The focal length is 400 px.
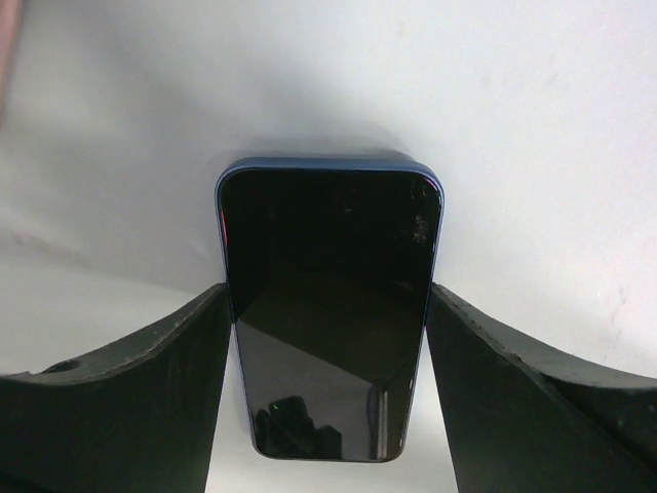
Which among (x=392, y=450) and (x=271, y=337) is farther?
(x=392, y=450)

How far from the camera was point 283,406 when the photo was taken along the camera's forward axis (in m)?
0.176

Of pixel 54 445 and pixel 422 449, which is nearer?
pixel 54 445

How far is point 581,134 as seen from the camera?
0.131 meters

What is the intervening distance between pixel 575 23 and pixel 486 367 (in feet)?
0.329

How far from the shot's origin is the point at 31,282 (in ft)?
0.520

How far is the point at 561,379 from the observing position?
6.4cm

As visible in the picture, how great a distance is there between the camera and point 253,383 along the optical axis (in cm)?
17.0

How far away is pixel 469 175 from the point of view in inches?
5.48

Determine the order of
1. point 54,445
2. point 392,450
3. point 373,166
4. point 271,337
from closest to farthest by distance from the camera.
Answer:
point 54,445 → point 373,166 → point 271,337 → point 392,450

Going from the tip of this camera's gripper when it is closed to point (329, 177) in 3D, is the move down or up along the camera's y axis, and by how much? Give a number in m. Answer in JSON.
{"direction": "up", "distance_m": 0.038}

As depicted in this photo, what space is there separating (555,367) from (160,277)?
13.9cm

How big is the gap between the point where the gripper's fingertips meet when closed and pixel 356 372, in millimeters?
41

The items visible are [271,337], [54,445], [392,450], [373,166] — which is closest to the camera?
[54,445]

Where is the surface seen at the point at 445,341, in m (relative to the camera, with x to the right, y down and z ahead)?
(0.035, 0.030, 0.124)

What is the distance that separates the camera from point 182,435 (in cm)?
9.8

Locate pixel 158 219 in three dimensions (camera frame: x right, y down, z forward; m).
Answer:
(-0.063, -0.009, 0.148)

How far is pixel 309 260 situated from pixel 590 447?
0.320 feet

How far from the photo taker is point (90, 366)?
77mm

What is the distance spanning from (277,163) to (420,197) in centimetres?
4.7

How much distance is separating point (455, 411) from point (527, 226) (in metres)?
0.075

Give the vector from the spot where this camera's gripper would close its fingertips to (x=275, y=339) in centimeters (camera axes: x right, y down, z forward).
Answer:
(-2.1, 2.0, 0.9)

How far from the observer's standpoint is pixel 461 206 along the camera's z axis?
0.145 m

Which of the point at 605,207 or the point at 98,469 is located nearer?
the point at 98,469

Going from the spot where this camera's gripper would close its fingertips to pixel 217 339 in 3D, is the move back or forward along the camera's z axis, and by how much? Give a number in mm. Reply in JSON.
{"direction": "back", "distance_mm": 23}

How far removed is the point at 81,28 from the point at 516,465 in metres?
0.153

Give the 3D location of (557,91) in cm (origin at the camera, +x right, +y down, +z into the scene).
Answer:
(7.0, -4.7, 12.4)
